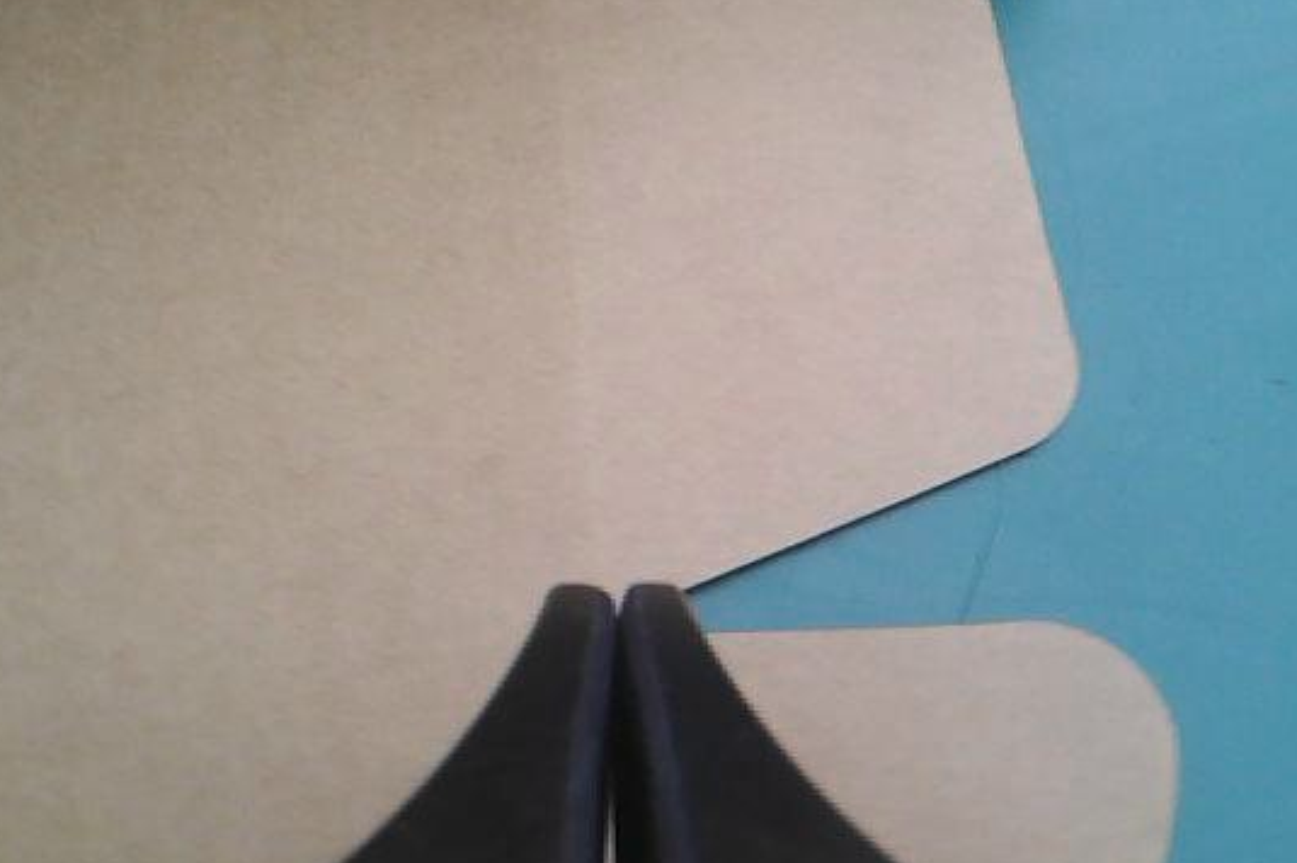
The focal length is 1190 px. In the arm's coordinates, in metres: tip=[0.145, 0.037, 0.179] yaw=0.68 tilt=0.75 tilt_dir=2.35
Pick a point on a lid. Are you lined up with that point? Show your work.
Lid: pixel (313, 265)
Spot straight below the gripper: (650, 743)
Offset right in the picture: about -0.069 m
Offset up in the picture: about 0.090 m
Picture right, in the arm's axes = (cos(yaw), sin(yaw)) = (cos(0.68), sin(0.68)) = (0.778, 0.629)
Picture up, in the arm's axes = (-sin(yaw), cos(yaw)) = (-0.629, 0.778)
Move = offset right * picture right + offset up * picture up = -0.069 * (0.778, 0.629) + 0.090 * (-0.629, 0.778) = (-0.110, 0.027) m
Goal = tip + move = (0.145, 0.037) + (-0.110, 0.027) = (0.035, 0.064) m
Distance to move = sqrt((-0.110)^2 + 0.027^2) = 0.113 m
Lined up (within 0.02 m)? 0.113 >= 0.02, so no
